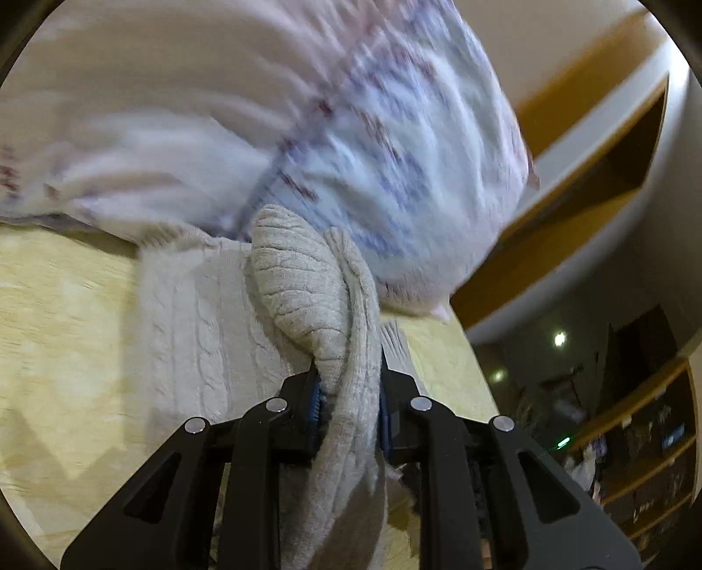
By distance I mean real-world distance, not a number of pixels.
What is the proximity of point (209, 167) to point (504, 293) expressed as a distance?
1.637m

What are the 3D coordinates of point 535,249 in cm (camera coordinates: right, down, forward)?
(108.1, -22.5, 131.4)

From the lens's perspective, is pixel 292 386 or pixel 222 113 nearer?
pixel 292 386

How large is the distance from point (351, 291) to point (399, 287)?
220mm

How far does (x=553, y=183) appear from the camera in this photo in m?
0.520

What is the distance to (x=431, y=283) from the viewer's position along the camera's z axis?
0.360 metres

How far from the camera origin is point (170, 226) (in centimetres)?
16.1

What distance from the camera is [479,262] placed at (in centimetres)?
41.4

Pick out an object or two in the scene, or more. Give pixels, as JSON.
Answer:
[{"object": "knit", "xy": [198, 315]}]

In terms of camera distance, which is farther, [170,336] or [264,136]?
[264,136]

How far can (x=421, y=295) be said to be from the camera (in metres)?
0.374

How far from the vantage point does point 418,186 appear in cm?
24.1

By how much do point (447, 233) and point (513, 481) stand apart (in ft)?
0.943

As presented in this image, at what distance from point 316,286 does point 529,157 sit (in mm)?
513

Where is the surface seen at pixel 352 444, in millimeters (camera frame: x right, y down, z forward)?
(1, 50, 77)

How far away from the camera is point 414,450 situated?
6.5cm

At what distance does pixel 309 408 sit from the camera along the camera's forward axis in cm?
8.0

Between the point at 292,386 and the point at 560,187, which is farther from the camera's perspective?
the point at 560,187
